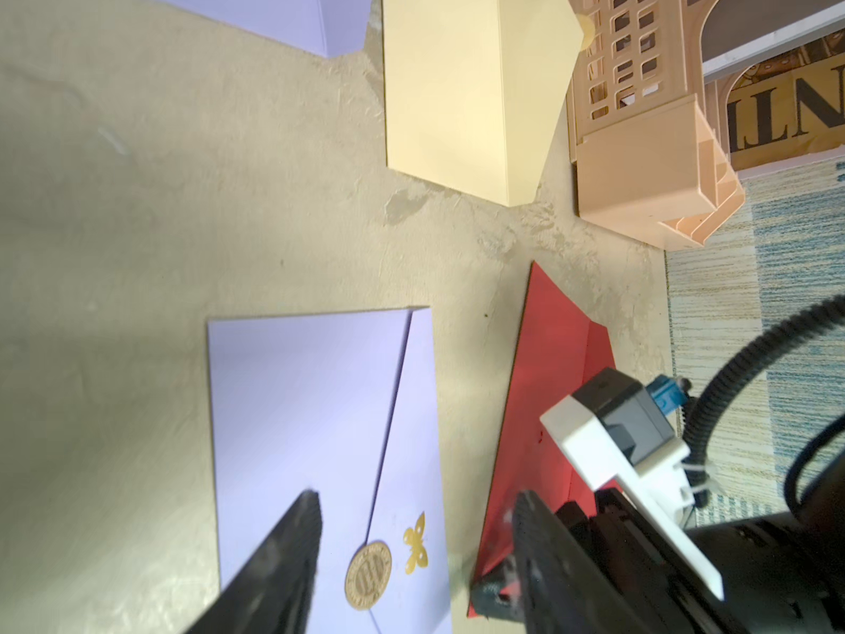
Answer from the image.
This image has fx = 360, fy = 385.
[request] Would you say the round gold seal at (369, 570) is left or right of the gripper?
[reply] Left for the round gold seal at (369, 570).
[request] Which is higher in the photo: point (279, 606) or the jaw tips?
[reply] In the photo, the jaw tips appear higher than point (279, 606).
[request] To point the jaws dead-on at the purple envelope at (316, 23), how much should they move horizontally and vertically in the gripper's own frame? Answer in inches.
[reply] Move 1.8 in left and 4.8 in up.
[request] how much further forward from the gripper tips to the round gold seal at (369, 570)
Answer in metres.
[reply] About 0.031 m along the axis.
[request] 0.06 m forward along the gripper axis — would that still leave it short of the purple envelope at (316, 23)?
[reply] yes
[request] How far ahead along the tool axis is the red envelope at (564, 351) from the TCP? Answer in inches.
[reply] That'd be 7.4 in.
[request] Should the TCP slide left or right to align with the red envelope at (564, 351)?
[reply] Looks like right.
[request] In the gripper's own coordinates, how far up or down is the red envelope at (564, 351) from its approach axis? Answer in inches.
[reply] Move 3.1 in down.
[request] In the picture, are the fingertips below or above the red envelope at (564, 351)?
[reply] In the picture, the fingertips are below the red envelope at (564, 351).
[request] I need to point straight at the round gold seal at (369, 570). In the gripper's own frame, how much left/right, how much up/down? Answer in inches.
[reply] Go 0.9 in left and 3.4 in down.
